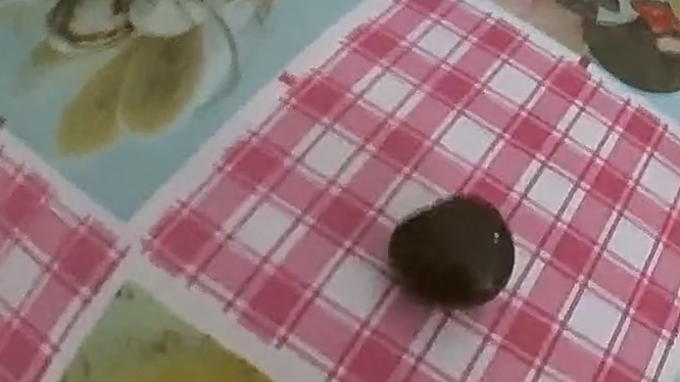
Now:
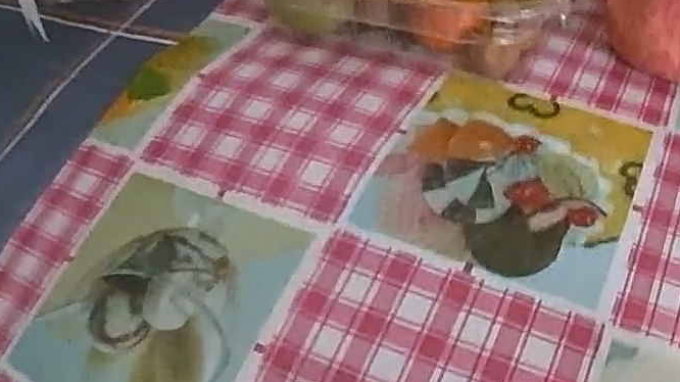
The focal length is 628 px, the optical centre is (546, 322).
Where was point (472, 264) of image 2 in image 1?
[589, 60]
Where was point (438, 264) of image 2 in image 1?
[548, 47]
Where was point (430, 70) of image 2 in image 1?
out of view
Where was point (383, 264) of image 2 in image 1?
[478, 26]
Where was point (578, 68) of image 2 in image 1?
out of view
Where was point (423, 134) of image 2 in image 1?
out of view
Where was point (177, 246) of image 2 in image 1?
out of view
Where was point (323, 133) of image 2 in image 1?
out of view
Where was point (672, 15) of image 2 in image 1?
out of view
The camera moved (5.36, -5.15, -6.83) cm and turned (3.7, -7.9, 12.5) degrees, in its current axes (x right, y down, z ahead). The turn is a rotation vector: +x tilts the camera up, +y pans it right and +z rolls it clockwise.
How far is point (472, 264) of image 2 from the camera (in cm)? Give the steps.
Same point in image 1: (589, 60)
Lens distortion: too large to triangulate
Depth ≈ 26.2 cm
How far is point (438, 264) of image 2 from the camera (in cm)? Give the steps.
Same point in image 1: (548, 47)
Lens distortion: too large to triangulate
Depth ≈ 26.0 cm
